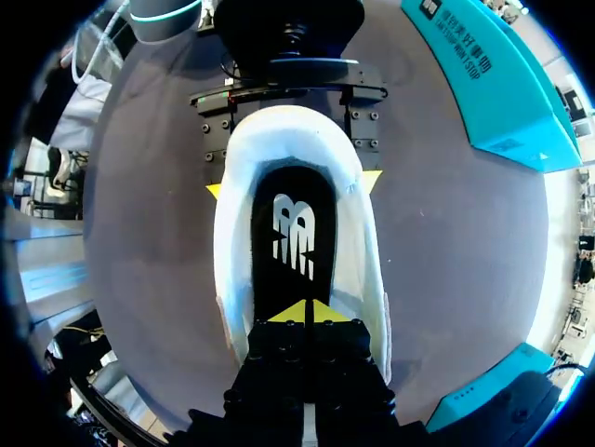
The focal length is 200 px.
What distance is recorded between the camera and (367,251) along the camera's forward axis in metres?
0.091

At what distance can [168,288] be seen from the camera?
0.574ft

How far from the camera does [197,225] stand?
0.568ft

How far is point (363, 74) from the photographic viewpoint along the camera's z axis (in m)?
0.094

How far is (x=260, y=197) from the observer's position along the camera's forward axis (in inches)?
5.10

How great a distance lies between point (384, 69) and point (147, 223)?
13.51 inches

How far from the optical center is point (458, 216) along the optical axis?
0.176 m

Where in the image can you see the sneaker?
(237, 270)

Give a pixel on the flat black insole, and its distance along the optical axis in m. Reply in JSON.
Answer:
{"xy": [297, 234], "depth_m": 0.133}

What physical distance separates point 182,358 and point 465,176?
1.405 feet

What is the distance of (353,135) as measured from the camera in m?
0.118

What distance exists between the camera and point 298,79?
9.4cm

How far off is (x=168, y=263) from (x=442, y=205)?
307 millimetres

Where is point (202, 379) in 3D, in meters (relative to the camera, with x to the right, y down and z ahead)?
(-0.150, 0.208, 0.179)

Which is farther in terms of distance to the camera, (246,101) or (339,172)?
(246,101)

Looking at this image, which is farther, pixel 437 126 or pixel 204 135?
pixel 437 126

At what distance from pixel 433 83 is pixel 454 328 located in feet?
1.078

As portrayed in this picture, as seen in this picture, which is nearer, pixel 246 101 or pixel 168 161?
pixel 246 101

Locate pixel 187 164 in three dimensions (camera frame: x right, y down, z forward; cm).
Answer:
(-13.1, -6.9, 17.1)
